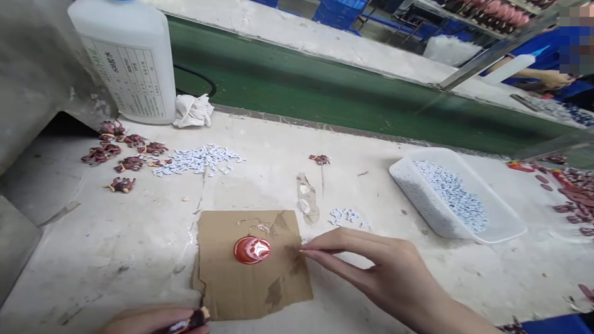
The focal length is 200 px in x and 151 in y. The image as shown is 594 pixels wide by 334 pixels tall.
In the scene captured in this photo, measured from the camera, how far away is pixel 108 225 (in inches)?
6.21

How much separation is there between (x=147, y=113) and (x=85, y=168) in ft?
0.392

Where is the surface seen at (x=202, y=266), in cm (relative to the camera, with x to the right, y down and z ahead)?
(-9.7, 13.7, 17.4)

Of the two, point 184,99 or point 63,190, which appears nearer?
point 63,190

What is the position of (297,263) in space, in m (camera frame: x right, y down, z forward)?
(0.000, 0.151, 0.225)

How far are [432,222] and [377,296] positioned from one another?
25.2 cm

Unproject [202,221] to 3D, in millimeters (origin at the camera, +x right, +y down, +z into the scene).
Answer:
(-111, 85, 206)

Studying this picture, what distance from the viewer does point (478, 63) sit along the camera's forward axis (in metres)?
0.867

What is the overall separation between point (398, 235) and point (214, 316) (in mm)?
295

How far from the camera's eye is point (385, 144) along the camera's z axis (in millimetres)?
489

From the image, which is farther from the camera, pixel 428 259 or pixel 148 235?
pixel 428 259

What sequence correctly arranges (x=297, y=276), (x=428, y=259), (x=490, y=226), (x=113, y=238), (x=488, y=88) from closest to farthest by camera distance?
(x=113, y=238) < (x=297, y=276) < (x=428, y=259) < (x=490, y=226) < (x=488, y=88)

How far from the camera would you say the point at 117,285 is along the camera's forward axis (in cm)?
13.3

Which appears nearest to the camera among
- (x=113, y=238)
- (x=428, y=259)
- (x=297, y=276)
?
(x=113, y=238)

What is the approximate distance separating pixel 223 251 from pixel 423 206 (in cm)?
34.4

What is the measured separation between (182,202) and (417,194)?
38.0 centimetres

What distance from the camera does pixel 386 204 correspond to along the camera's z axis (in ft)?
1.208

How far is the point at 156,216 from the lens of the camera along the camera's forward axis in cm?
18.5

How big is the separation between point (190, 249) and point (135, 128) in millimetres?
227

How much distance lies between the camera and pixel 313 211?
289 millimetres

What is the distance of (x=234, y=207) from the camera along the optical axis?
23.6 centimetres

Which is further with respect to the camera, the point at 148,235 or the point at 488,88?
the point at 488,88

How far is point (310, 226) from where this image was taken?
0.269 metres
